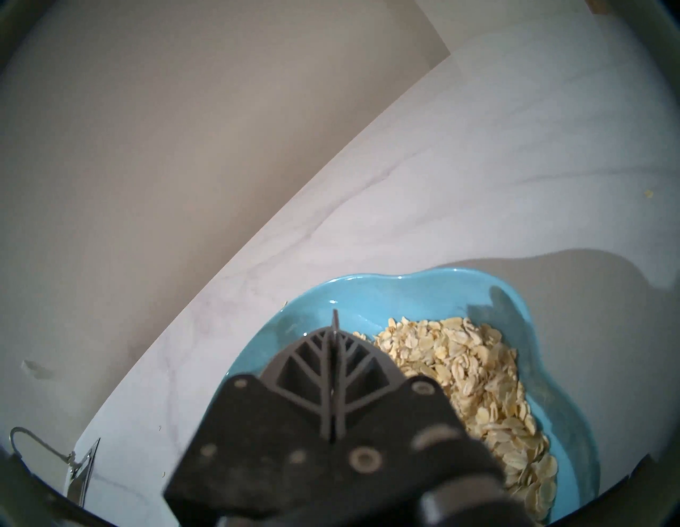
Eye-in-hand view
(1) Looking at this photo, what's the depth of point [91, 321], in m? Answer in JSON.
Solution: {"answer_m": 0.829}
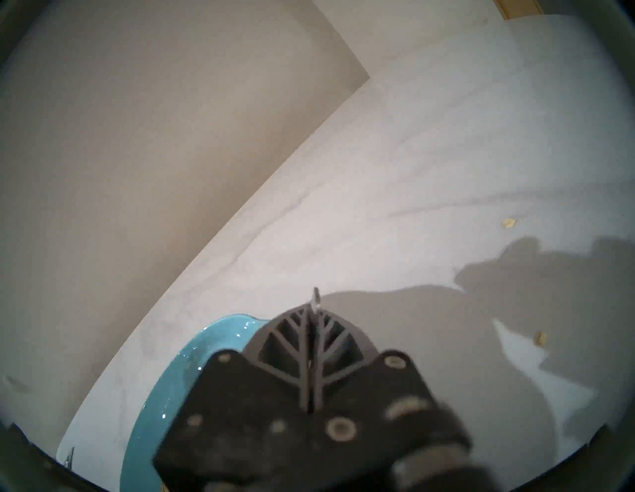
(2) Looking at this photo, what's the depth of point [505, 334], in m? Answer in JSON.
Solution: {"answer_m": 0.100}
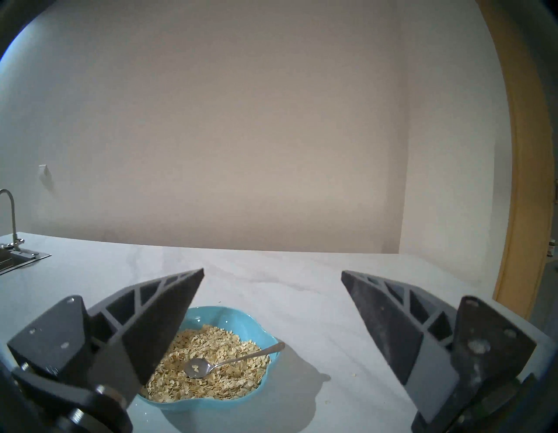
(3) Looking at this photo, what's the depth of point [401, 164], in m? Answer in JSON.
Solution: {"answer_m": 1.081}
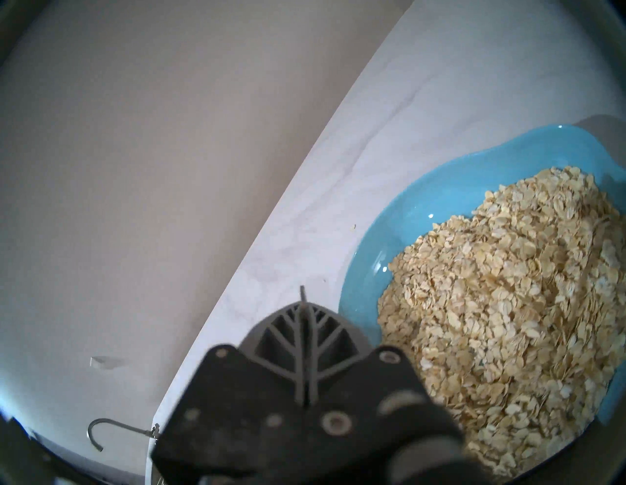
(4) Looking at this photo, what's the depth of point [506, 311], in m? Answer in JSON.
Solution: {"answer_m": 0.126}
